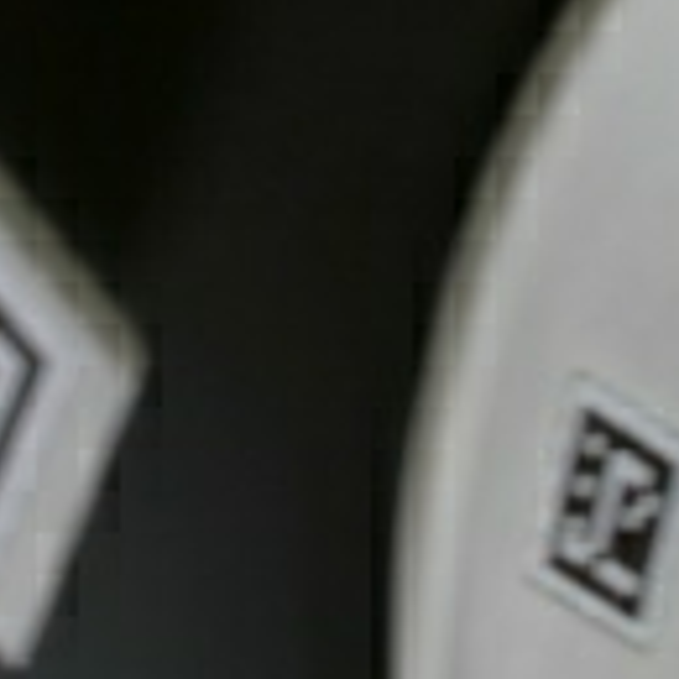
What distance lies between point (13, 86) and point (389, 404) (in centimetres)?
7.3

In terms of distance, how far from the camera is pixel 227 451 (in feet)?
0.51

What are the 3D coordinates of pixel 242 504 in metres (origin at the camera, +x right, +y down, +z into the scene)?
(-0.018, 0.018, 0.158)

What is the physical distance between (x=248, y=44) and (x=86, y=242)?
0.04 meters

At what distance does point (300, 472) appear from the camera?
157mm

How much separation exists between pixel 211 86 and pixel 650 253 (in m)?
0.08

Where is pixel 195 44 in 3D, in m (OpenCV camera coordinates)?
(-0.025, -0.029, 0.145)

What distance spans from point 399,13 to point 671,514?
0.07 meters

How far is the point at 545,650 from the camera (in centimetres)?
15.3

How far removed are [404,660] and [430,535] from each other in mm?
17

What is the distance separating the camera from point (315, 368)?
0.15m

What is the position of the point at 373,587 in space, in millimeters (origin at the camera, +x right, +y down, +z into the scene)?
(7, 27, 160)

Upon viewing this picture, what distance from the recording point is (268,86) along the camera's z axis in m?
0.15

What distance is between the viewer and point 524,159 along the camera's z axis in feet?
0.47

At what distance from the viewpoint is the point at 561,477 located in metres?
0.15

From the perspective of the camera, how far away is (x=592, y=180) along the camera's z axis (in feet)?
0.47

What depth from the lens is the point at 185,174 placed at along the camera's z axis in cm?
14.8

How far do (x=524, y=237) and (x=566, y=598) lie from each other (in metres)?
0.04
